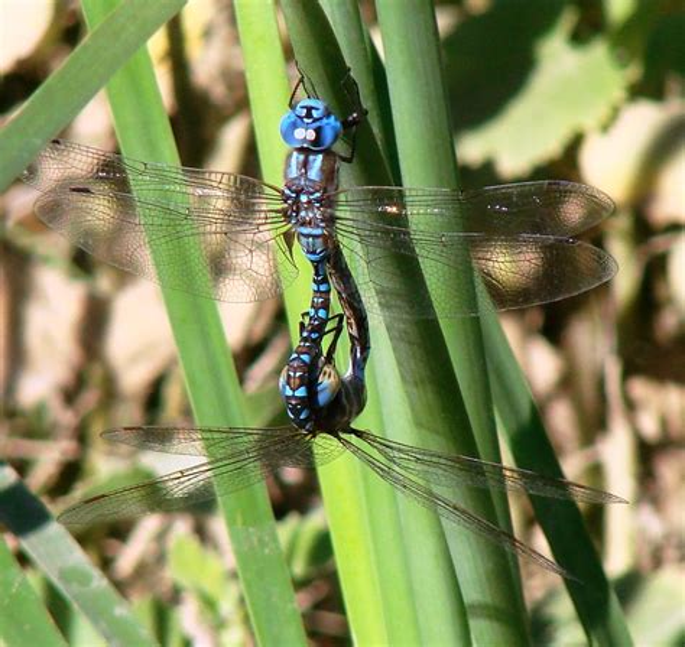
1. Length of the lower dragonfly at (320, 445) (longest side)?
80 millimetres
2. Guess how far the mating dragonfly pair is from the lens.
305 millimetres
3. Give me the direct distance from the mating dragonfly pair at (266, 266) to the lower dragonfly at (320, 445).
31 millimetres
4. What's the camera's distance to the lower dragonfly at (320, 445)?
295 millimetres
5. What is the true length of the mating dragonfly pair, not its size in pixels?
87 millimetres
